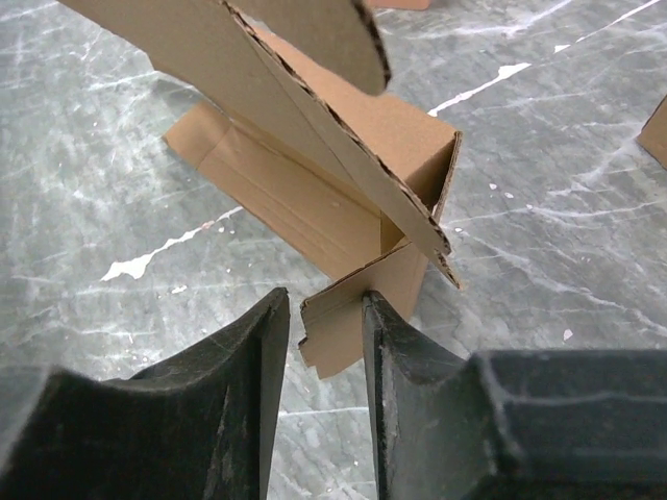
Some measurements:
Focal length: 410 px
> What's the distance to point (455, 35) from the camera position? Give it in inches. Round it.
Somewhere near 12 inches.
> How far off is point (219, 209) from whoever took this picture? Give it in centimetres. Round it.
Its depth is about 28 centimetres.
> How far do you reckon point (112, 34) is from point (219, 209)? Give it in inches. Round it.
Just about 10 inches.
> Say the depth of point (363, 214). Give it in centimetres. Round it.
Somewhere near 26 centimetres.
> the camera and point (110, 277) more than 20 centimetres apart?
Yes.
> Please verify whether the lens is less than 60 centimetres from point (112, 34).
Yes.
